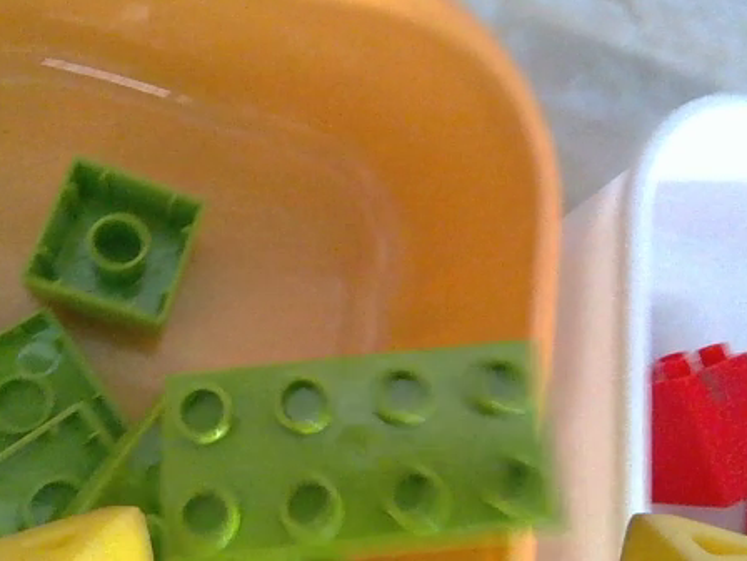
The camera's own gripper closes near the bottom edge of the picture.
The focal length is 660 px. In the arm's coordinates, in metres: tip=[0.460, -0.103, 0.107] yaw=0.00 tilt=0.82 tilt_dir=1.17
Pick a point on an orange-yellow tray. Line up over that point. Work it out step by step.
Orange-yellow tray: pixel (476, 151)
Where the gripper would land: (372, 543)
Gap right in the picture ≈ 0.037 m
Gap up in the picture ≈ 0.089 m
Picture right, in the arm's axes = (cos(yaw), sin(yaw)) = (cos(0.00), sin(0.00)) = (1.000, 0.000)
Picture up, in the arm's axes = (-sin(yaw), cos(yaw)) = (0.000, 1.000)
Move = gap right × picture right + gap up × picture up = 0.037 × (1.000, 0.000) + 0.089 × (0.000, 1.000) = (0.037, 0.089) m
New position = tip + move = (0.460, -0.103) + (0.037, 0.089) = (0.497, -0.014) m
Distance to move = √(0.037² + 0.089²) = 0.096 m
Lined up to begin with (within 0.02 m)? 0.096 ≥ 0.02, so no
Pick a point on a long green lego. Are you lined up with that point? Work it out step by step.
Long green lego: pixel (350, 459)
Where the gripper would land: (372, 543)
Gap right in the picture ≈ -0.003 m
Gap up in the picture ≈ 0.013 m
Picture right, in the arm's axes = (cos(yaw), sin(yaw)) = (cos(0.00), sin(0.00)) = (1.000, 0.000)
Picture up, in the arm's axes = (-sin(yaw), cos(yaw)) = (0.000, 1.000)
Move = gap right × picture right + gap up × picture up = -0.003 × (1.000, 0.000) + 0.013 × (0.000, 1.000) = (-0.003, 0.013) m
New position = tip + move = (0.460, -0.103) + (-0.003, 0.013) = (0.457, -0.090) m
Distance to move = √((-0.003)² + 0.013²) = 0.013 m
Lined up (within 0.02 m)? 0.013 < 0.02, so yes
